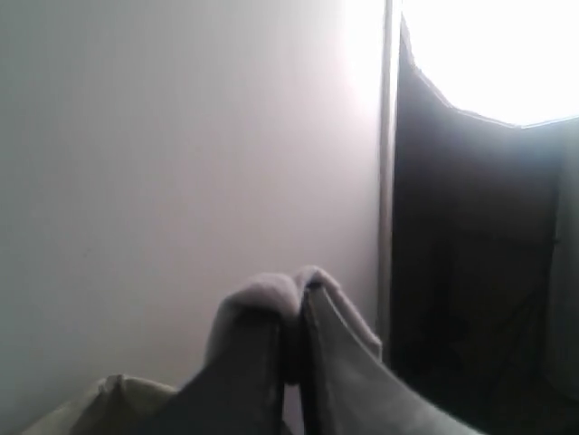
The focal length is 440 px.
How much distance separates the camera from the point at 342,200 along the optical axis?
4.407ft

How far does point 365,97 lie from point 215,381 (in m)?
1.368

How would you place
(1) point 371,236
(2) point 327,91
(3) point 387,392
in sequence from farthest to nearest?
(1) point 371,236
(2) point 327,91
(3) point 387,392

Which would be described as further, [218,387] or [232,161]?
[232,161]

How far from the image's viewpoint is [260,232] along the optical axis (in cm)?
99.2

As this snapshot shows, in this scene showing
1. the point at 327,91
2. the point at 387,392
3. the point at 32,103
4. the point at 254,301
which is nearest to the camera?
the point at 387,392

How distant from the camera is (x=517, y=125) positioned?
1559 millimetres

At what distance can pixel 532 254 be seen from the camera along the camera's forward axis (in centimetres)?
230.9

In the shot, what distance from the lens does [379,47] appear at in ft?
4.610

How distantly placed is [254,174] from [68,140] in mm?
419

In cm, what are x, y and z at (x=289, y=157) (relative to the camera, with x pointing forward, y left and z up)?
(106.5, -0.5, 9.6)

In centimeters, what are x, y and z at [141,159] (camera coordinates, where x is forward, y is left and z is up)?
(69.8, 22.9, 5.8)

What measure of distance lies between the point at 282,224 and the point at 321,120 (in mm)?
300

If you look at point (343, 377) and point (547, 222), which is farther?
point (547, 222)

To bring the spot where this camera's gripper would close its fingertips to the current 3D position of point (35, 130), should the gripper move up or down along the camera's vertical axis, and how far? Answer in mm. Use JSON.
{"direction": "up", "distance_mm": 114}

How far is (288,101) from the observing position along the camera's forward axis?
3.378ft

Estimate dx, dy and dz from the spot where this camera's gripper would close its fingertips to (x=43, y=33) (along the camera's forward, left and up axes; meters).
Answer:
(0.435, 0.302, 0.233)

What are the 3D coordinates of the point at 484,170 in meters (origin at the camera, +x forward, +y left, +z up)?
(2.290, -1.004, 0.136)

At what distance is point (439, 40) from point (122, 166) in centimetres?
129.6

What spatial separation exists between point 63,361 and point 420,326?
2506 mm

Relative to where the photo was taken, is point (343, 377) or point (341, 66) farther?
point (341, 66)

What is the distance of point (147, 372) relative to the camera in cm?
75.8

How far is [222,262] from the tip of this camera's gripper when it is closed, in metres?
0.788

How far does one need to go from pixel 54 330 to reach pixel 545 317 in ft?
7.904

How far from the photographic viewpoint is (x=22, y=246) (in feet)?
1.847

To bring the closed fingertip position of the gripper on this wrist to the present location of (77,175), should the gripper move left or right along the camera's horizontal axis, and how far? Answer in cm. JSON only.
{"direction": "left", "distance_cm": 28.9}

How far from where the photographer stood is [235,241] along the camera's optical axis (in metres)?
0.922
